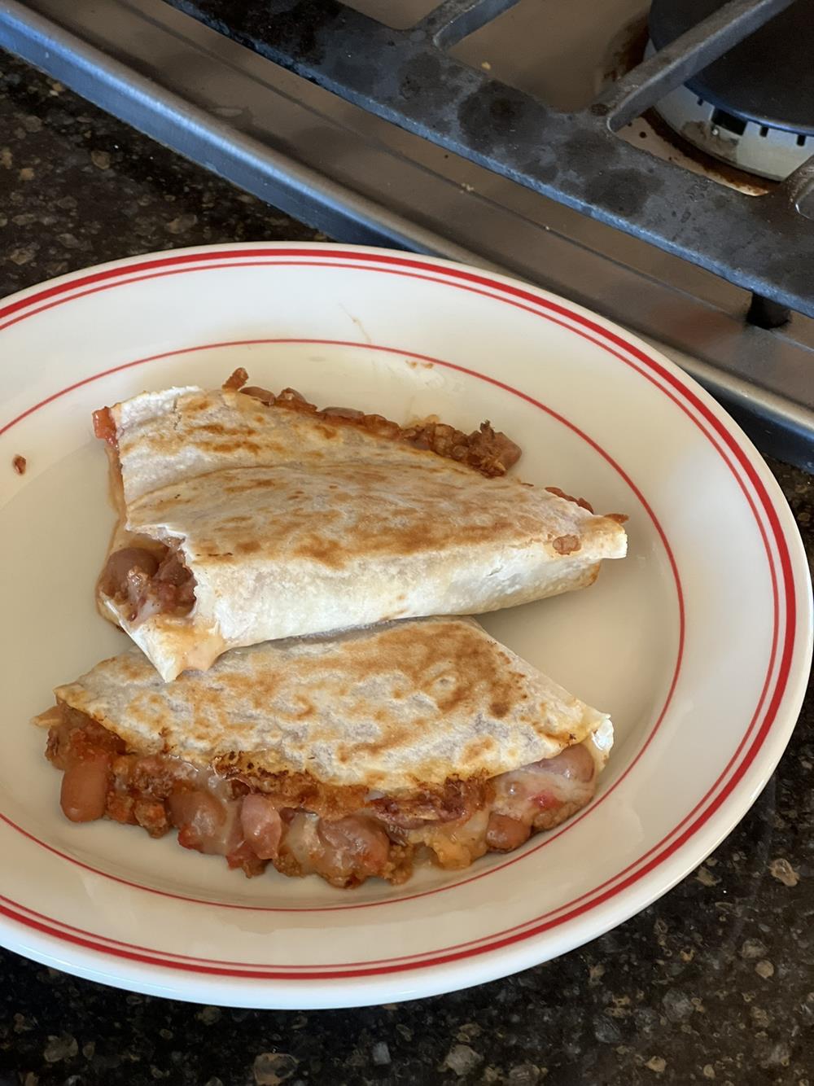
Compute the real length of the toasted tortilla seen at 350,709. 148 millimetres.
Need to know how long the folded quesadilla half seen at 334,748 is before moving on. 149 millimetres.
